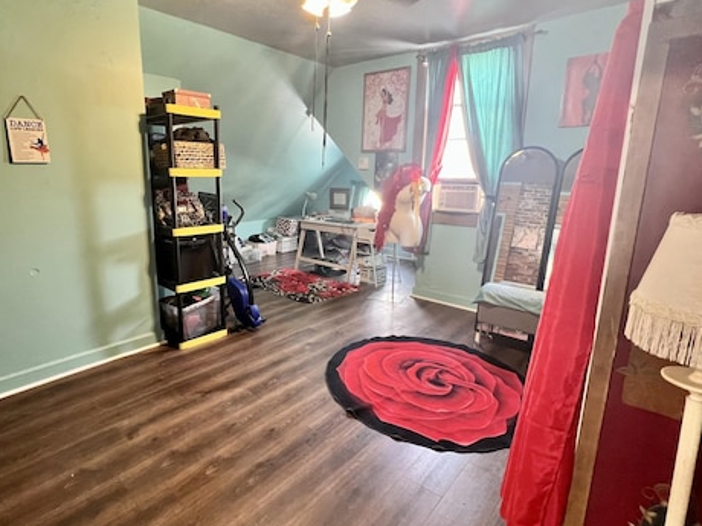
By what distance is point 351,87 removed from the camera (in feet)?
14.3

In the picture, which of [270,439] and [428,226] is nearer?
[270,439]

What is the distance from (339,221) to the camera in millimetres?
4652

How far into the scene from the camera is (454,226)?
3.97m

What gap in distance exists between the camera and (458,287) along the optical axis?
13.2 ft

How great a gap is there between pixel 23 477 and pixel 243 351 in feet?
4.72

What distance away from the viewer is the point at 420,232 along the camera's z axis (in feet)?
12.5

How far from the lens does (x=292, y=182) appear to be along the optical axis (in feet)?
19.2

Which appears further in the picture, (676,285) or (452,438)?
(452,438)

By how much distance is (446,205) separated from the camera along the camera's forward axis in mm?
3971

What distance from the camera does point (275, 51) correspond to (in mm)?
3732

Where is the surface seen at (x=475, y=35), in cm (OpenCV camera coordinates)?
(107, -203, 345)

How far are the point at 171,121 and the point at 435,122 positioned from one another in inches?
99.5

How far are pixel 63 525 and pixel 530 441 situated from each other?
1766mm

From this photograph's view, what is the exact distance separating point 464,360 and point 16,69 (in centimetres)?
337

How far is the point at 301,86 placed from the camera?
4.39m

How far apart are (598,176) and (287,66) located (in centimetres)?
369

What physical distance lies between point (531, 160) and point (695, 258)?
2.85 meters

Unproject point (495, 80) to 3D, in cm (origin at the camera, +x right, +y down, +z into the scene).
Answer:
(125, -163, 348)

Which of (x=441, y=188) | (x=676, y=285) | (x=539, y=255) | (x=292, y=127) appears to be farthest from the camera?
(x=292, y=127)

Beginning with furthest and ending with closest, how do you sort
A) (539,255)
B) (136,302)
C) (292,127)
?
(292,127) → (539,255) → (136,302)

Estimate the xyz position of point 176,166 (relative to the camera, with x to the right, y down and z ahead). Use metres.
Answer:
(-1.24, -0.68, 2.49)
